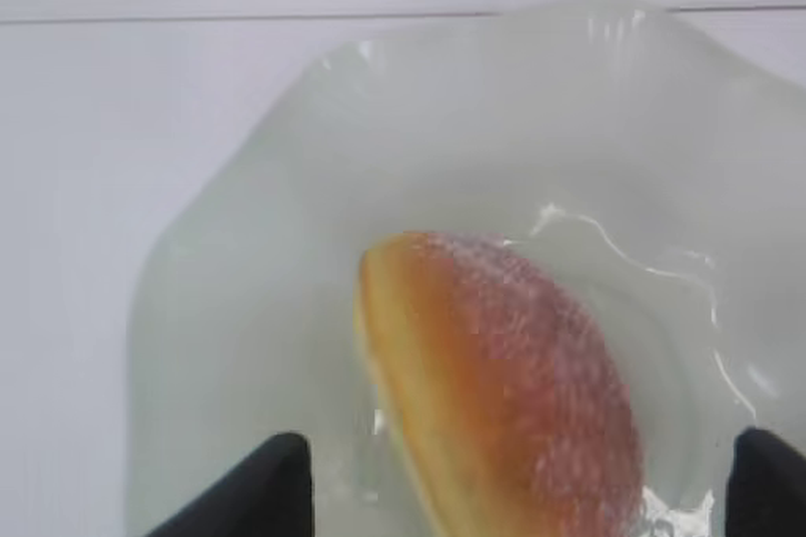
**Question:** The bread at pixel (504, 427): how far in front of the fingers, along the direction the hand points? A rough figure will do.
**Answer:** Roughly 0.03 meters.

